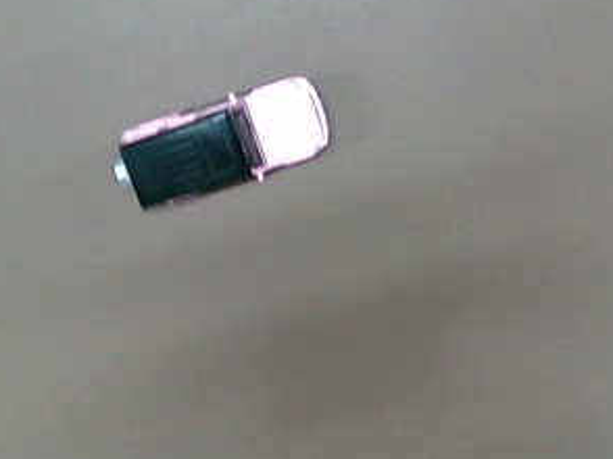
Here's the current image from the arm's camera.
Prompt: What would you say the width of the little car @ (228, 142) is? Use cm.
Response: about 5.1 cm

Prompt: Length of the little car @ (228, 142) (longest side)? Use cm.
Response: about 13.6 cm

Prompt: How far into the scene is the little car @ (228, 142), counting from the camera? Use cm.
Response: about 49.1 cm

